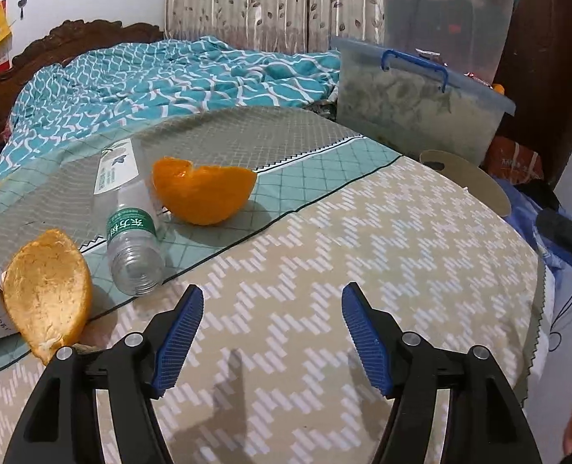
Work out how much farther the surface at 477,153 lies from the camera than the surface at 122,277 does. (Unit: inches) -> 12.1
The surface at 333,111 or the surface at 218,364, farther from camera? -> surface at 333,111
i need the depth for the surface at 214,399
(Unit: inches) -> 4.9
